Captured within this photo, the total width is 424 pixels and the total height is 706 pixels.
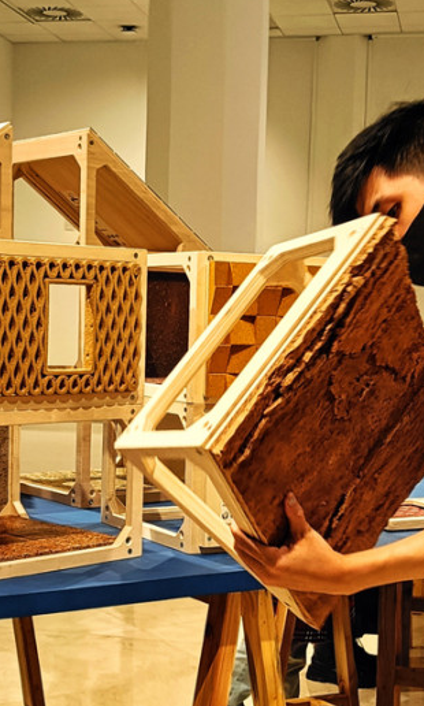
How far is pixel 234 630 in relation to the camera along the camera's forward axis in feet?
7.22

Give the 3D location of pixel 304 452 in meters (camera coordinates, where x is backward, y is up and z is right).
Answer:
(-1.48, -0.12, 0.11)

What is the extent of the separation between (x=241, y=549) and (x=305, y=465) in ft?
0.43

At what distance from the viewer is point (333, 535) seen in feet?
5.09

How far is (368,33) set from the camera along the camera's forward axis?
12444 mm

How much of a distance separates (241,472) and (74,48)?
1243 cm

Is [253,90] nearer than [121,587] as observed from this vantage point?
No

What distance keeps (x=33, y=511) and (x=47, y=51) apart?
1127 centimetres

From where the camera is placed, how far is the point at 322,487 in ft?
5.00

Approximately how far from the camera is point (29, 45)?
13.4 m

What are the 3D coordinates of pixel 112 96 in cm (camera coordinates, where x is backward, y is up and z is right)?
(-1325, 267, -105)

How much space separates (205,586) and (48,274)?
24.7 inches

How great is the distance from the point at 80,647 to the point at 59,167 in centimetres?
289

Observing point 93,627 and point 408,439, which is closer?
point 408,439

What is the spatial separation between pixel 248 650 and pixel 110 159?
101 centimetres

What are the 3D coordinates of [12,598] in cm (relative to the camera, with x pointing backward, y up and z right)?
(-198, -40, -32)

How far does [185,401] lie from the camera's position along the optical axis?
270 cm

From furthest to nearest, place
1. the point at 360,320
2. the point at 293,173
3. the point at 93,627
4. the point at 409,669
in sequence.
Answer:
the point at 293,173 → the point at 93,627 → the point at 409,669 → the point at 360,320

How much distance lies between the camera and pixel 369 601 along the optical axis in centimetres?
416

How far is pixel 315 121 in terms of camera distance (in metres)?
12.7

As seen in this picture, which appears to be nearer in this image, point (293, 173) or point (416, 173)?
point (416, 173)

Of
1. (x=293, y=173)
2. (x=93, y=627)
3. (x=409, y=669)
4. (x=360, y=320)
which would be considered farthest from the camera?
(x=293, y=173)

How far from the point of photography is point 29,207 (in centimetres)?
1338
